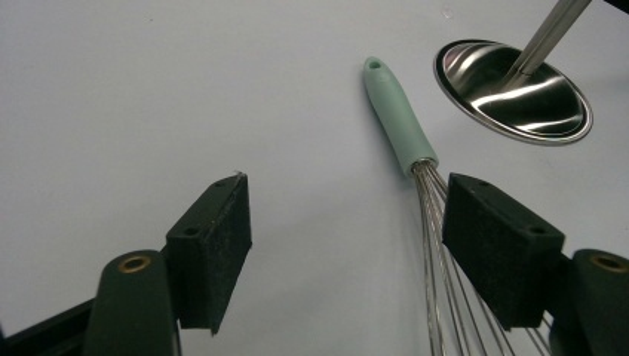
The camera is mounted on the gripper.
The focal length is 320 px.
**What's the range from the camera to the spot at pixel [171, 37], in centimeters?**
~26.9 cm

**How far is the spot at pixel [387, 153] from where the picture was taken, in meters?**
~0.225 m

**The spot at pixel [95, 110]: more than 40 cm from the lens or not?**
nope

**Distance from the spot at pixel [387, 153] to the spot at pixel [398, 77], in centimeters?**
~9.3 cm

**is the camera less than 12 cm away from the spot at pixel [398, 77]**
nope

